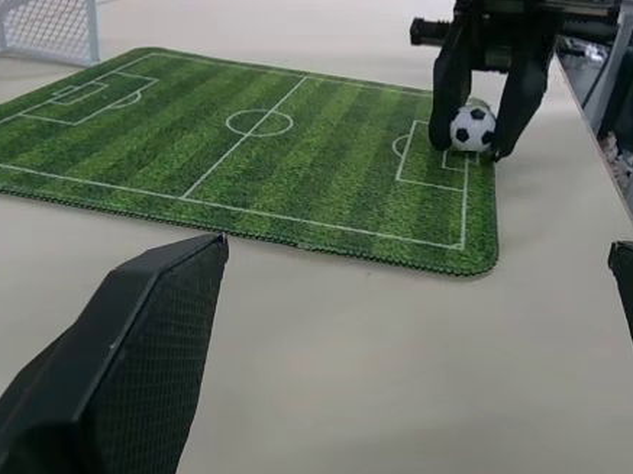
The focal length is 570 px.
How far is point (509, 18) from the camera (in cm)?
27.5
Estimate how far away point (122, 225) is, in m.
0.201
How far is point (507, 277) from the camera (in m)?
0.199
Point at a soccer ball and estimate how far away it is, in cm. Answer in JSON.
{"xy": [474, 122], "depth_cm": 27.7}
